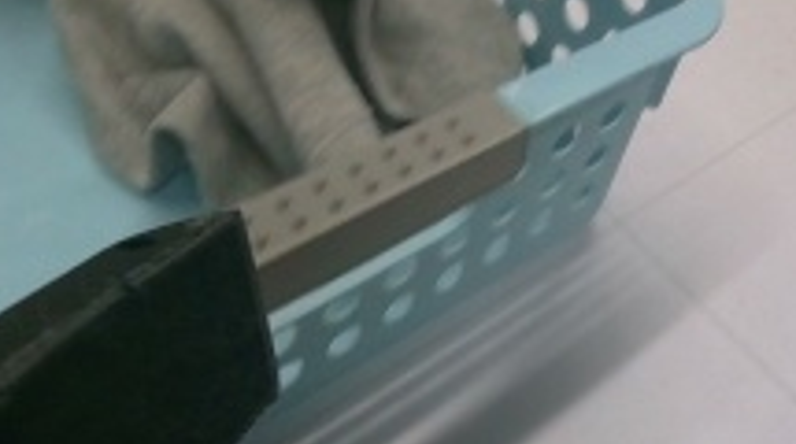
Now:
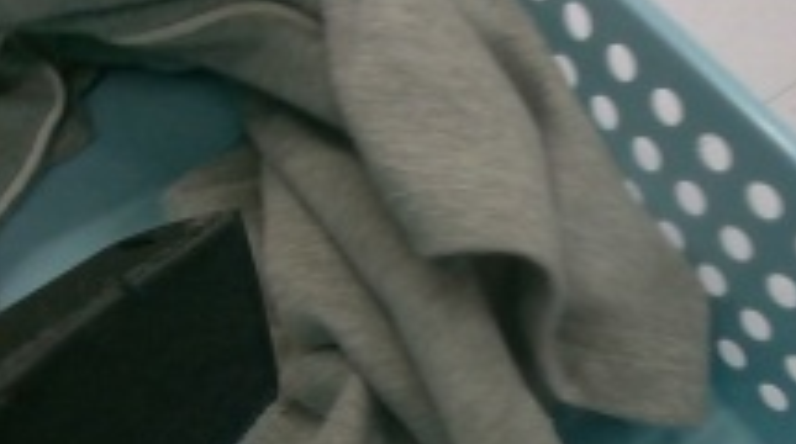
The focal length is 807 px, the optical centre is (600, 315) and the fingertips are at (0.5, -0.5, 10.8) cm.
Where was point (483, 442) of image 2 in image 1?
[299, 95]
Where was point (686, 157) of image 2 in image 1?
out of view
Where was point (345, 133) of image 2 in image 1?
out of view
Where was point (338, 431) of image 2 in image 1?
[181, 105]
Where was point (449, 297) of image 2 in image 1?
out of view
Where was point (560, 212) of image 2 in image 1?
out of view
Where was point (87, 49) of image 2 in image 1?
out of view
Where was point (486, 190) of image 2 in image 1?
out of view
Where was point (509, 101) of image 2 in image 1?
out of view
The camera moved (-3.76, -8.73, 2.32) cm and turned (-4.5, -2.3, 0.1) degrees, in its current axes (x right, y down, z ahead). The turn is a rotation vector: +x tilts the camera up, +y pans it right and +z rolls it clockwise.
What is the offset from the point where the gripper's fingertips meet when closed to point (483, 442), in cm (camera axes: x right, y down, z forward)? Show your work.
In image 1: (299, 95)
Lens distortion: small
Without the rotation = (299, 95) rotated by (4.5, 2.3, -0.1) degrees = (328, 29)
Disparity in y = 29 - 442 = -413 px
Pixels from centre = 29 - 315 = -286 px
Depth = (focal length * move down - pixels from centre * move ahead) / disparity = (807 * (-8.73) - (-286) * 2.32) / (-413) = (-7045.11 - (-663.52)) / (-413) = -6381.59 / (-413) = 15.5 cm
Right of the camera = (x - centre x) * depth / focal length = (483 - 600) * 15.5 / 807 = -2.2 cm
Down from the camera = (y - centre y) * depth / focal length = (442 - 315) * 15.5 / 807 = 2.4 cm
From the fingertips = (right, down, depth) - fingertips = (-2.2, 2.4, 15.5) - (0.5, -0.5, 10.8) = (-2.7, 2.9, 4.7) cm
Between the fingers? no
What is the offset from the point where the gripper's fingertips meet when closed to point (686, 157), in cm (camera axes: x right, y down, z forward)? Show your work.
In image 1: out of view, so can't triangulate
Estimated depth: about 17.6 cm
Right of the camera = (x - centre x) * depth / focal length = (686 - 600) * 17.6 / 807 = 1.9 cm
Down from the camera = (y - centre y) * depth / focal length = (157 - 315) * 17.6 / 807 = -3.4 cm
From the fingertips = (right, down, depth) - fingertips = (1.9, -3.4, 17.6) - (0.5, -0.5, 10.8) = (1.4, -2.9, 6.8) cm
Between the fingers? no
